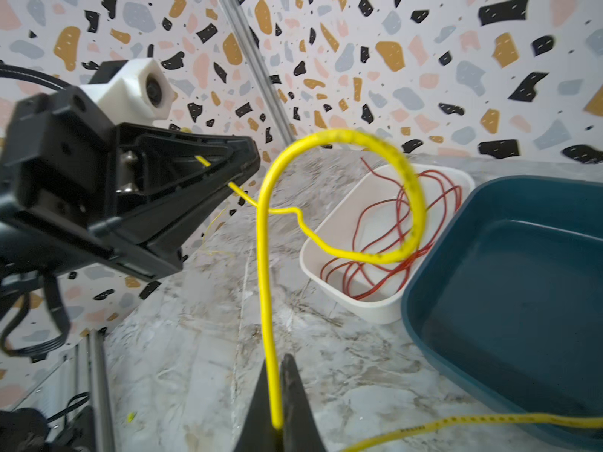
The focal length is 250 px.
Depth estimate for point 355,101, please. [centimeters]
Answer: 58.5 centimeters.
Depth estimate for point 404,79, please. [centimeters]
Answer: 49.1 centimeters.
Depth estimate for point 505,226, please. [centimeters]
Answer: 36.2 centimeters.
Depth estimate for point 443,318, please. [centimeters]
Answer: 31.0 centimeters.
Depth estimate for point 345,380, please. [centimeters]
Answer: 31.0 centimeters.
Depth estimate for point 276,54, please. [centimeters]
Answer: 63.7 centimeters.
